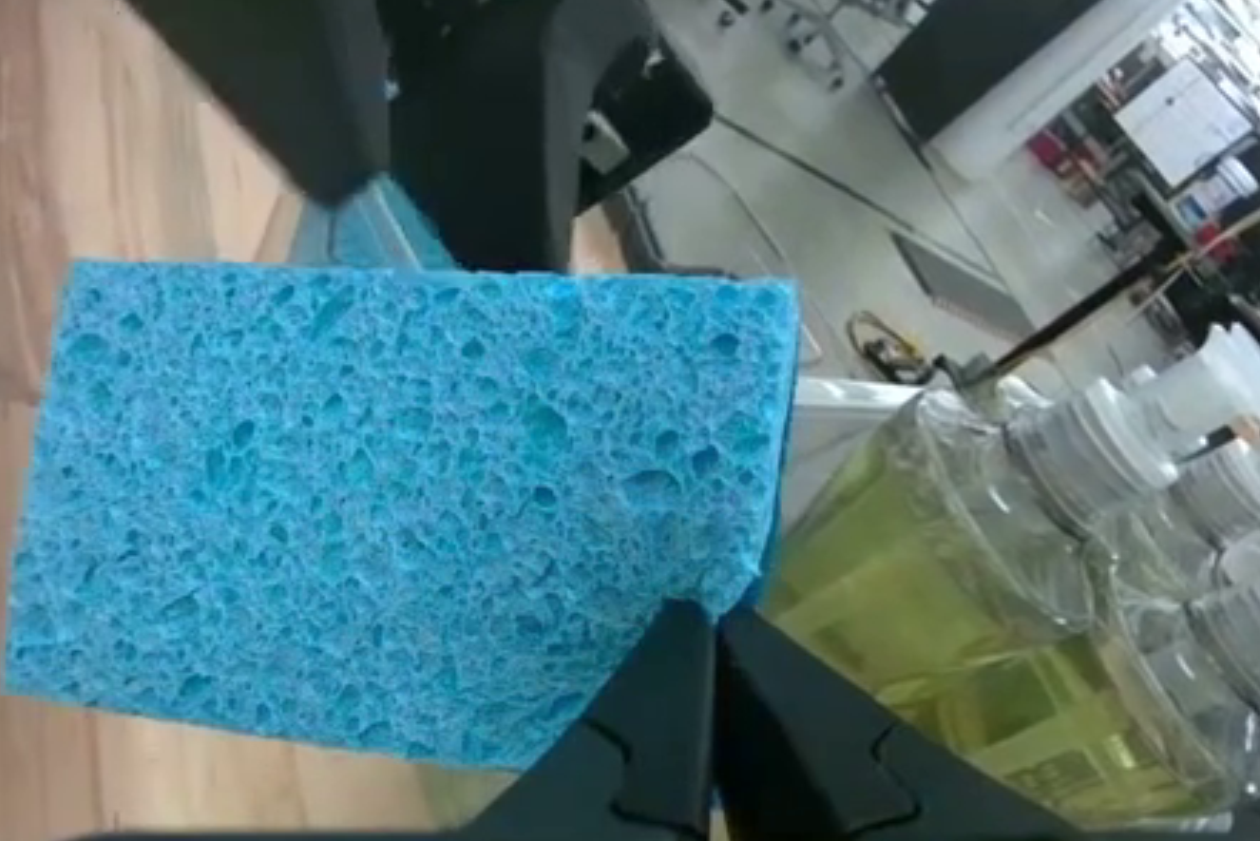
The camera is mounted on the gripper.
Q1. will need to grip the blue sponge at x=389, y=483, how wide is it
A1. Approximately 63 mm.

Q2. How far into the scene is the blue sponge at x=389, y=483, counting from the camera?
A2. Approximately 123 mm.

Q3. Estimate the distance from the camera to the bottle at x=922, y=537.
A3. Approximately 260 mm.

